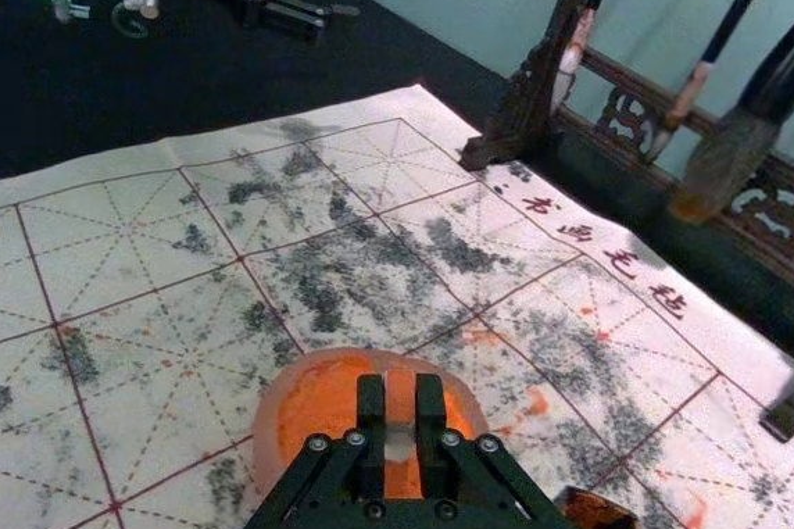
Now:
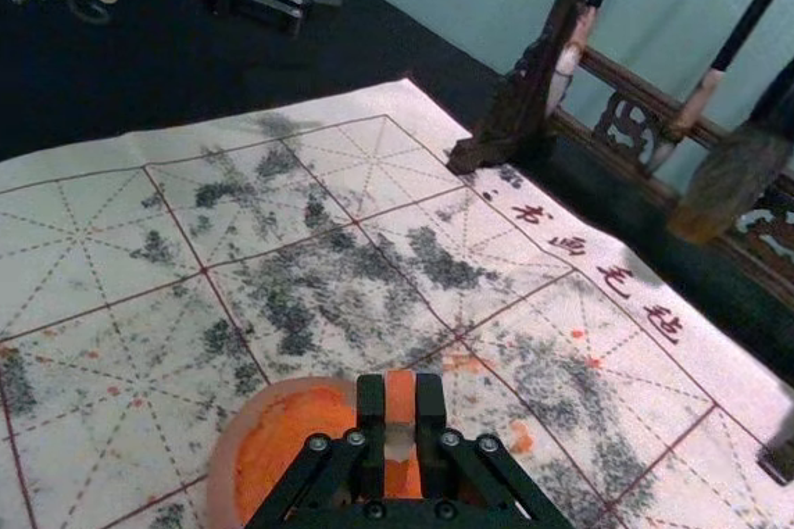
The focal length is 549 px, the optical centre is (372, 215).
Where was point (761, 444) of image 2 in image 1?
[762, 407]
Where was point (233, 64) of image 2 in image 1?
[256, 75]
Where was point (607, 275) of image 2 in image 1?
[613, 258]
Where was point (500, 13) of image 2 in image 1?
[505, 20]
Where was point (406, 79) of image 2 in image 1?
[418, 85]
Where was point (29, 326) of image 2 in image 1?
[87, 309]
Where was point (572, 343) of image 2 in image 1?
[582, 319]
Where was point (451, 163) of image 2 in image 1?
[463, 160]
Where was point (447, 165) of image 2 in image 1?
[460, 163]
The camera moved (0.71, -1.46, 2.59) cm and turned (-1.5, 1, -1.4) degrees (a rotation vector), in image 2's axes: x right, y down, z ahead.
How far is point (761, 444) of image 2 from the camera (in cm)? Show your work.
Match in image 1: (762, 407)
Lens distortion: small
Corrected for the turn = (762, 407) rotated by (1.5, -1, 1.4) degrees = (740, 398)
Parallax in y = 398 - 444 = -46 px
Pixels from centre = 398 - 215 = 183 px
Depth = (focal length * move down - pixels from centre * move ahead) / parallax = (549 * (-1.46) - 183 * 2.59) / (-46) = (-801.54 - 473.97) / (-46) = -1275.51 / (-46) = 27.7 cm
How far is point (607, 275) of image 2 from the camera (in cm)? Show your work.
Match in image 1: (613, 258)
Lens distortion: small
Corrected for the turn = (613, 258) rotated by (1.5, -1, 1.4) degrees = (600, 249)
Parallax in y = 249 - 275 = -26 px
Pixels from centre = 249 - 215 = 34 px
Depth = (focal length * move down - pixels from centre * move ahead) / parallax = (549 * (-1.46) - 34 * 2.59) / (-26) = (-801.54 - 88.06) / (-26) = -889.6 / (-26) = 34.2 cm
